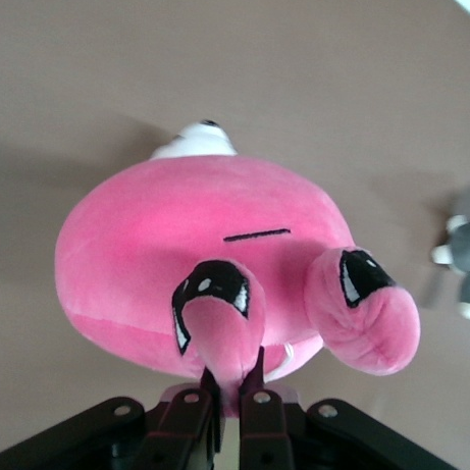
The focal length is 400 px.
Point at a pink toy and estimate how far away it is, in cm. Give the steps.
Location: (172, 238)
Edges: (90, 193), (383, 373)
Span in pixels = sqrt((383 - 90)**2 + (373 - 193)**2) = 344 px
True span ~ 16.5 cm
Distance = focal length * true span / span in pixels = 400 * 16.5 / 344 = 19.2 cm
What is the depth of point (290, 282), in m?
0.187
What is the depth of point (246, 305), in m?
0.142
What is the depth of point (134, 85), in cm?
52.4
